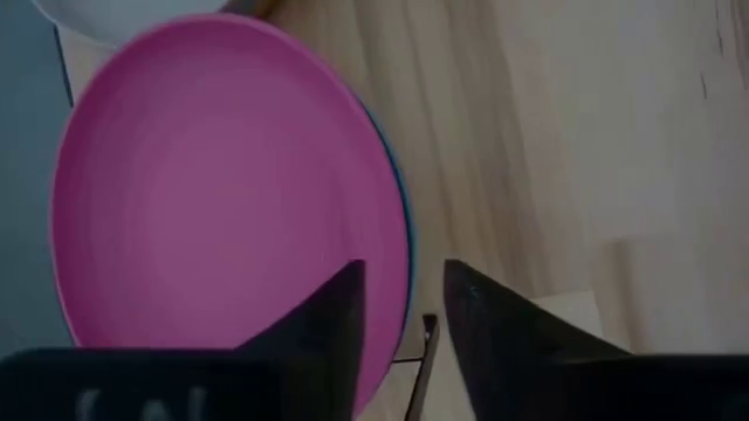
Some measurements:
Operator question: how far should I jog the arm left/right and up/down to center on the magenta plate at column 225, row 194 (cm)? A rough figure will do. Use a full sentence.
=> In the wrist camera view, aligning the jaws with the magenta plate takes a move of 8cm left and 1cm up.
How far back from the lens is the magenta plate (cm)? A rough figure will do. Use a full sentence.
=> By my estimate, the magenta plate is 17cm from the camera.
